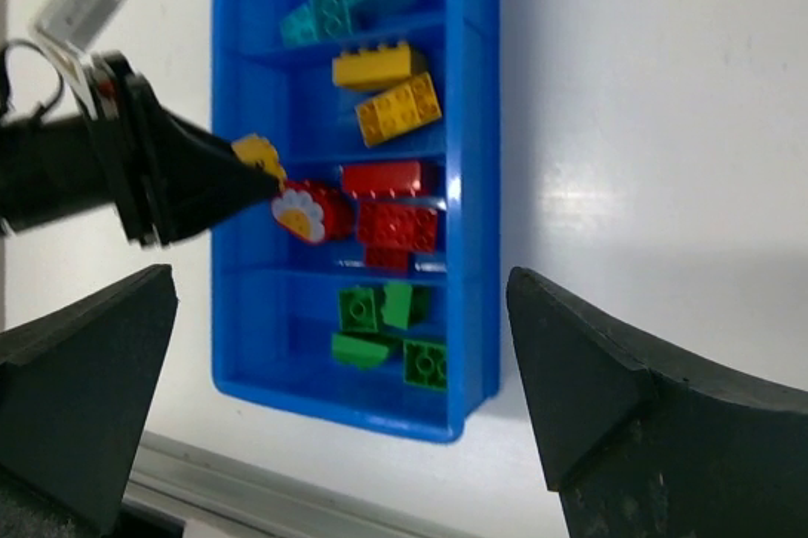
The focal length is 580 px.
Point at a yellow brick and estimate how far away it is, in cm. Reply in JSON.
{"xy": [366, 70], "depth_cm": 41.8}
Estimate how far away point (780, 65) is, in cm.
32.0
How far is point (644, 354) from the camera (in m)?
0.089
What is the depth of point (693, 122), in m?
0.343
